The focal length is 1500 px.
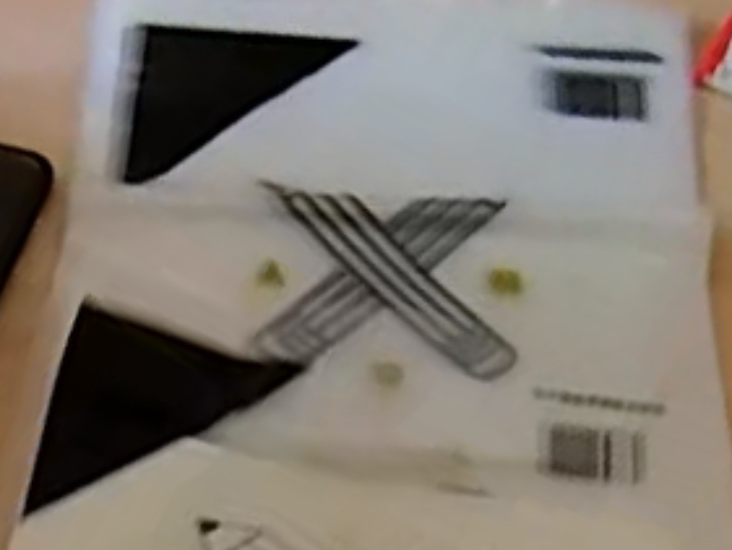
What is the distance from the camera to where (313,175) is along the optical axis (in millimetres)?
694

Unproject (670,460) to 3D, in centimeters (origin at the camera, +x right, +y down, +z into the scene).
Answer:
(12.5, 7.6, 62.6)

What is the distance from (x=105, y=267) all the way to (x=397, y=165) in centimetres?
14.6

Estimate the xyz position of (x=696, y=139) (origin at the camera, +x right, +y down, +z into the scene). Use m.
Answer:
(0.157, -0.064, 0.728)

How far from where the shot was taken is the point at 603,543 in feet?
1.940

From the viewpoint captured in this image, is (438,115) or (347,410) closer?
(347,410)

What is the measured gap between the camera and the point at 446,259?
674 mm

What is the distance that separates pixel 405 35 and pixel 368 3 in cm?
2.6

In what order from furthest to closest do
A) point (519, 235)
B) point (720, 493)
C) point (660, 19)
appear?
point (660, 19) → point (519, 235) → point (720, 493)

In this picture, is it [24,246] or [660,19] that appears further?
[660,19]

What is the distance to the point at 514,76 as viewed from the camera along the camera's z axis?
2.402 feet

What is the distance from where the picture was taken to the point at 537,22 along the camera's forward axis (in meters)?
0.749

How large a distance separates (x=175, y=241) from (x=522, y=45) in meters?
0.203

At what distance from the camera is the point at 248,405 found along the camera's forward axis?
2.018ft

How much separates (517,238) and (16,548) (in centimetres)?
26.8

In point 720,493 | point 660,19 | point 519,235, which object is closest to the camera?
point 720,493

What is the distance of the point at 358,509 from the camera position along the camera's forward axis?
0.581 m

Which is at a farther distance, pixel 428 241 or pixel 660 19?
pixel 660 19

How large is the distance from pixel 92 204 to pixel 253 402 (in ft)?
0.405

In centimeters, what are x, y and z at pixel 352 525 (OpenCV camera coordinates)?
(-0.5, 9.5, 57.2)

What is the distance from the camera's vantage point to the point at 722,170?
0.725m

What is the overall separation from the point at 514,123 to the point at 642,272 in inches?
3.81

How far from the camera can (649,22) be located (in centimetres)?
75.3
